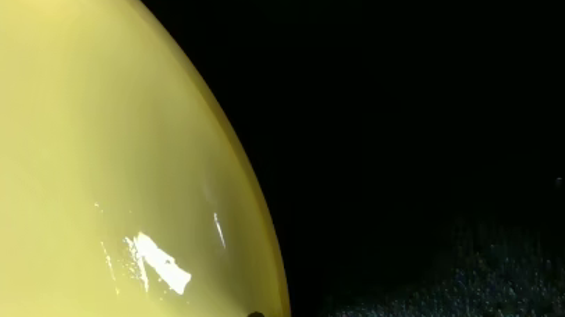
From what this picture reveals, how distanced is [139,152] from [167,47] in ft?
0.074

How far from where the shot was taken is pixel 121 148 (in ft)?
0.313

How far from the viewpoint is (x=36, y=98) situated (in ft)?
0.310

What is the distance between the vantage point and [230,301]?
0.313 feet

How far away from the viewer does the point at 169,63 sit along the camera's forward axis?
0.294 feet

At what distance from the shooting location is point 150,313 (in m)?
0.100

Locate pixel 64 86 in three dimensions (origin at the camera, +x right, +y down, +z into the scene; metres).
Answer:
(-0.046, -0.015, 0.094)

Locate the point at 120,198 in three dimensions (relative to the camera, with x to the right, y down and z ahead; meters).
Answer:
(-0.036, 0.009, 0.097)

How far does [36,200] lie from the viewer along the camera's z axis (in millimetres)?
100

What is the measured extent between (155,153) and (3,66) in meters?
0.037

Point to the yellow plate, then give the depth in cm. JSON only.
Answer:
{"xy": [9, 185], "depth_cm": 9.9}

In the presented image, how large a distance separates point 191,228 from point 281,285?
0.023 metres

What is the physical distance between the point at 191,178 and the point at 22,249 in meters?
0.046

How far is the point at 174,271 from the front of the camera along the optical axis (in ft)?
0.320

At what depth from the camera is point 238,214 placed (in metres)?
0.092
